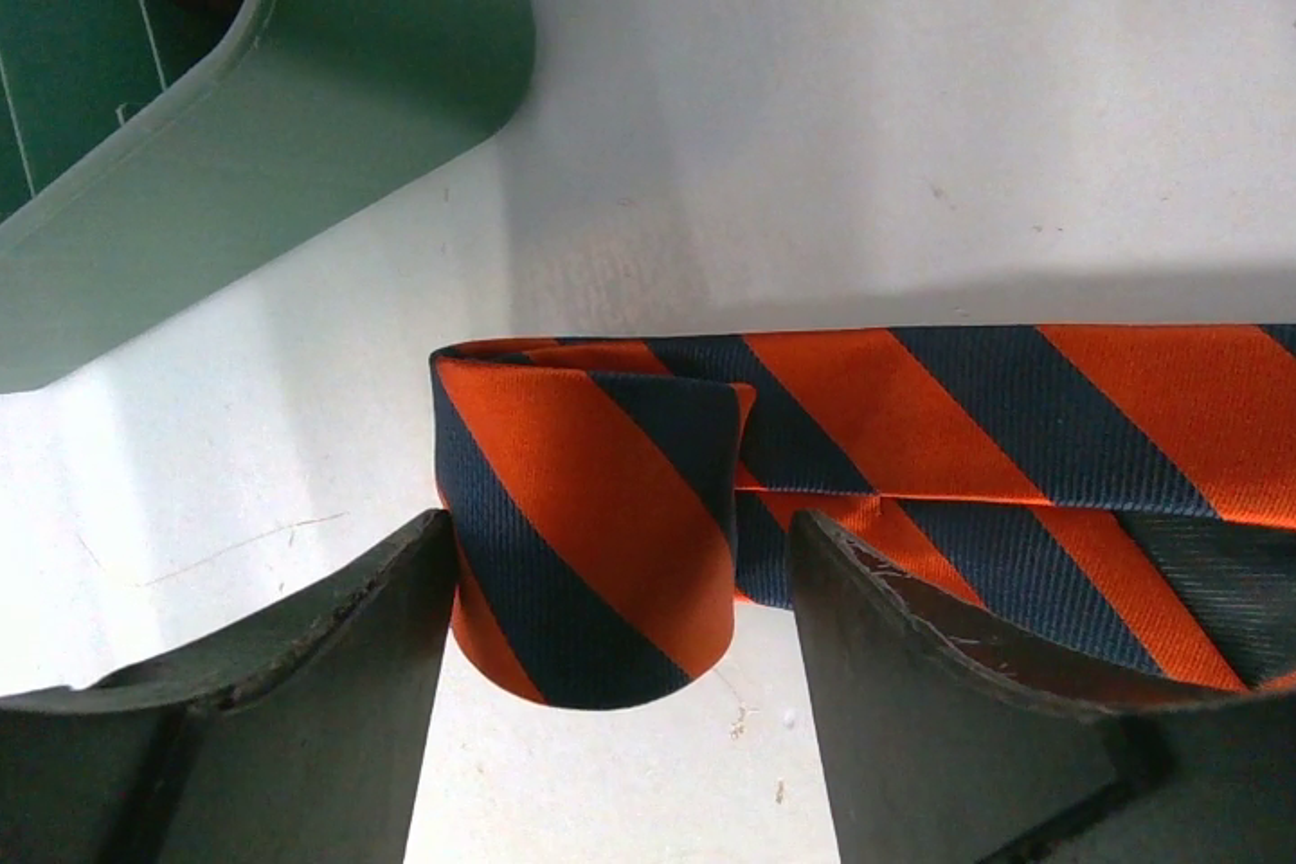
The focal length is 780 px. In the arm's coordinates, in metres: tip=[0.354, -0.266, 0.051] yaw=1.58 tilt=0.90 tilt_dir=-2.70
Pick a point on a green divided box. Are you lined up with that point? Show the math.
Green divided box: at (117, 143)
Where the gripper would land, going straight down: (622, 525)
Offset right in the image ≈ -0.085 m
Offset up in the image ≈ 0.073 m
Image right, in the arm's axes = (cos(yaw), sin(yaw)) = (cos(1.58), sin(1.58)) = (-0.009, 1.000)
Image up, in the arm's axes = (-sin(yaw), cos(yaw)) = (-1.000, -0.009)
Move = offset right · image right + offset up · image up = -0.085 · (-0.009, 1.000) + 0.073 · (-1.000, -0.009) = (-0.072, -0.086) m
Target = tip + move = (0.354, -0.266) + (-0.072, -0.086) = (0.282, -0.352) m
Length of the move = √((-0.072)² + (-0.086)²) = 0.112 m
Lined up (within 0.02 m)? 0.112 ≥ 0.02, so no
